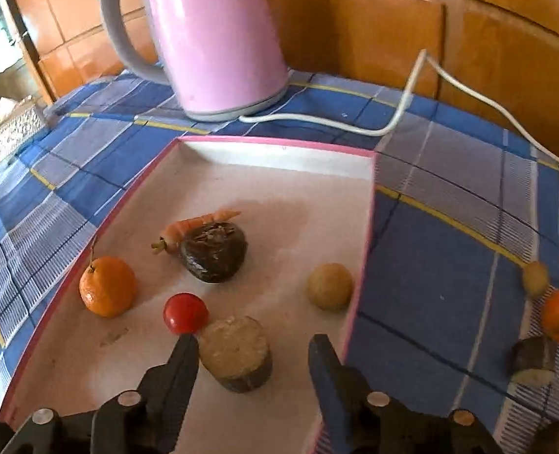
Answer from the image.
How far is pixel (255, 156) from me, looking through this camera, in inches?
Maybe 10 inches.
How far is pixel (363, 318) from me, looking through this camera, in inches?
Maybe 7 inches.
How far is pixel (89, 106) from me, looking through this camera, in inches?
Maybe 20 inches.
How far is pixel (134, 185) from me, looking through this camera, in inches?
Maybe 9 inches.
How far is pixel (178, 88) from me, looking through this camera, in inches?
Maybe 13 inches.
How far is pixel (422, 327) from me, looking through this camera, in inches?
Maybe 6 inches.
